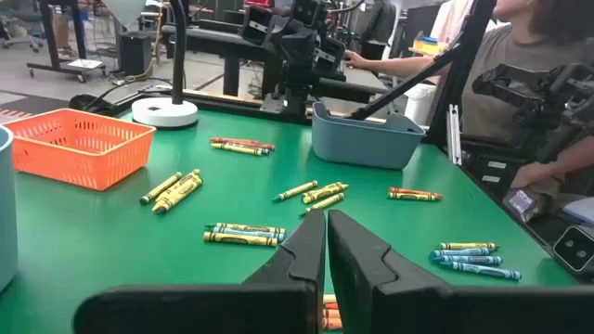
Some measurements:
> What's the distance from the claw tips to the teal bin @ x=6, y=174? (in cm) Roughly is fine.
about 23 centimetres
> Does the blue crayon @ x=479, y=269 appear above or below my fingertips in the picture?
below
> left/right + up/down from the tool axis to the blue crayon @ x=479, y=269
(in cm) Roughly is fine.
right: 19 centimetres, then down: 17 centimetres
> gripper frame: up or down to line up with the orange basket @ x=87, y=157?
down
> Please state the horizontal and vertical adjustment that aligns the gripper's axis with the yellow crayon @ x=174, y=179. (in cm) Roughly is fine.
left: 18 centimetres, then down: 10 centimetres
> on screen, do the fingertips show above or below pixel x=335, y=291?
above
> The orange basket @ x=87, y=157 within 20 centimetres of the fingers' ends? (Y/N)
N
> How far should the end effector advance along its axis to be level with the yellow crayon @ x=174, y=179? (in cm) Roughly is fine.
about 28 centimetres
